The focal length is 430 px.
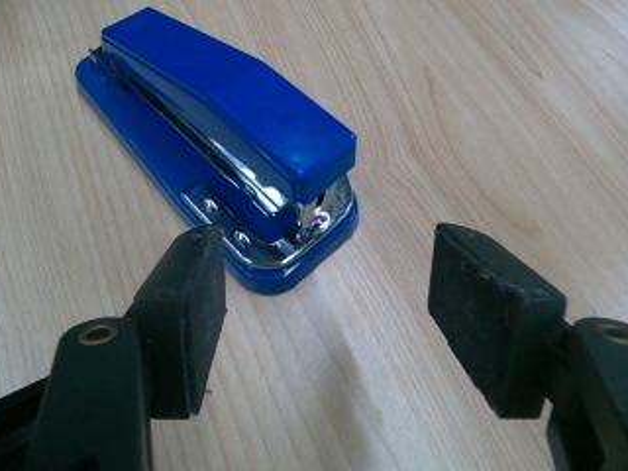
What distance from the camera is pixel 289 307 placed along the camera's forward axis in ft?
0.512

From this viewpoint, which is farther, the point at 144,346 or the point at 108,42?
the point at 108,42

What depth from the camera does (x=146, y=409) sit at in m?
0.056

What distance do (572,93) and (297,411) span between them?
206 mm

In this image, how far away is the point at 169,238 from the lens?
0.161 m

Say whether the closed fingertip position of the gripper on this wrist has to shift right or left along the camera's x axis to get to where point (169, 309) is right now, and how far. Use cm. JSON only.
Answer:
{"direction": "left", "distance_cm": 2.8}

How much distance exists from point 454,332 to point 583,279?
0.373 feet

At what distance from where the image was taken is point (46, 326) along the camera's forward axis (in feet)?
0.467

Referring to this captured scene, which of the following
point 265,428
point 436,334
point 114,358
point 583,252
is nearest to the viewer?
point 114,358

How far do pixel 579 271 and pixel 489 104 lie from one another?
88 millimetres

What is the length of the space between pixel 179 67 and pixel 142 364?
10.3 centimetres

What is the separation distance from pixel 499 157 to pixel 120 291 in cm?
17.1

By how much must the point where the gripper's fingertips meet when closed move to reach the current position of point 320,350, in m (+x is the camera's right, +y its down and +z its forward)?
(-0.001, 0.032, 0.039)

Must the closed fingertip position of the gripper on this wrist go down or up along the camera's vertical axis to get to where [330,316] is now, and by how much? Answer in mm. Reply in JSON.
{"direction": "down", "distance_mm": 21}

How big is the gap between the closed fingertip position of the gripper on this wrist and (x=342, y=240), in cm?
5.3

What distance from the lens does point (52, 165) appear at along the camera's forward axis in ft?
0.552

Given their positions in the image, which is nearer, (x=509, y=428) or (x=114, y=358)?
(x=114, y=358)

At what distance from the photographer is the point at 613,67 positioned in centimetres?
23.4

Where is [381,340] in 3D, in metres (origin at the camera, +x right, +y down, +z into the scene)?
(0.024, 0.038, 0.156)

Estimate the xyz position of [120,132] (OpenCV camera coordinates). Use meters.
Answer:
(-0.078, -0.042, 0.169)

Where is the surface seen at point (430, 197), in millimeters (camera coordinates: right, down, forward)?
(49, -16, 184)

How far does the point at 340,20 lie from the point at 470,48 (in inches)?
2.74

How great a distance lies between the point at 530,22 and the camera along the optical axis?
0.793ft

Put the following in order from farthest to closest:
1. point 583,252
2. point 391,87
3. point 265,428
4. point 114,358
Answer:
1. point 391,87
2. point 583,252
3. point 265,428
4. point 114,358

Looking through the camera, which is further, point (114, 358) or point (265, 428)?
point (265, 428)

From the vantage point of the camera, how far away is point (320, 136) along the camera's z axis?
4.64 inches

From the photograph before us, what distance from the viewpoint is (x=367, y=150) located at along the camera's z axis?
19.0cm
